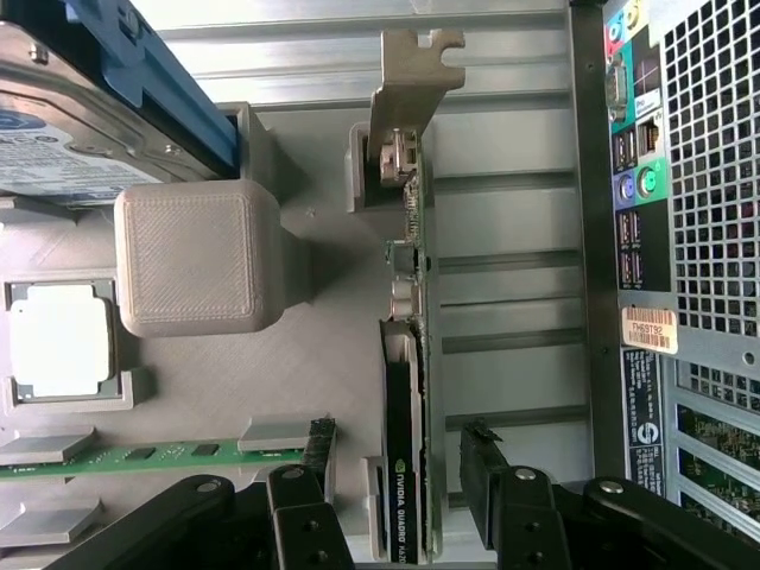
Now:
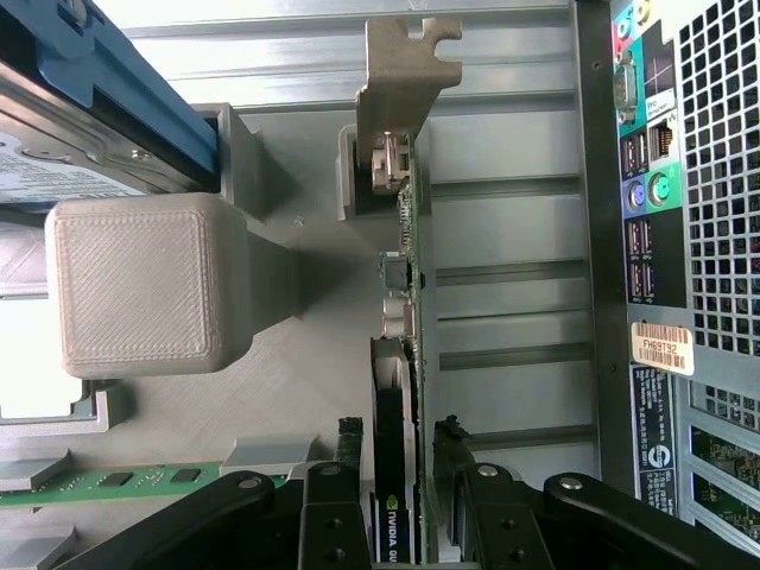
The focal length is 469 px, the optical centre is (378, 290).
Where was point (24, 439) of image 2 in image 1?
[54, 417]
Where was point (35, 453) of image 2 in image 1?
[63, 429]
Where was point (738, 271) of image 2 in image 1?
[716, 256]
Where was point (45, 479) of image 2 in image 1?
[74, 452]
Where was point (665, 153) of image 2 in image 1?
[652, 149]
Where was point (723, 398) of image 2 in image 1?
[706, 376]
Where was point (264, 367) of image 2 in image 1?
[277, 350]
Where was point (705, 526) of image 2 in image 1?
[691, 498]
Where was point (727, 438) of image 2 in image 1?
[710, 414]
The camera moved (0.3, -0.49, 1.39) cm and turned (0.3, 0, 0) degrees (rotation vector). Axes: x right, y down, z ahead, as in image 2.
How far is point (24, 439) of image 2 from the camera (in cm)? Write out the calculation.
Same point in image 1: (54, 417)
Lens distortion: small
With the camera's turn undone = (54, 417) rotated by (-0.3, 0, 0) degrees = (54, 420)
Parallax in x = 54 − 24 = 30 px
Pixels from centre = 54 − 378 = -324 px
Depth = (focal length × move right − pixels from centre × move ahead) ÷ parallax = (469 × 0.3 − (-324) × 1.39) ÷ 30 = (140.7 − (-450.36)) ÷ 30 = 591.06 ÷ 30 = 19.7 cm
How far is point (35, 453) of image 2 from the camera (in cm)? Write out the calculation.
Same point in image 1: (63, 429)
Lens distortion: small
With the camera's turn undone = (63, 429) rotated by (-0.3, 0, 0) degrees = (63, 432)
Parallax in x = 63 − 35 = 28 px
Pixels from centre = 63 − 378 = -315 px
Depth = (focal length × move right − pixels from centre × move ahead) ÷ parallax = (469 × 0.3 − (-315) × 1.39) ÷ 28 = (140.7 − (-437.85)) ÷ 28 = 578.55 ÷ 28 = 20.7 cm
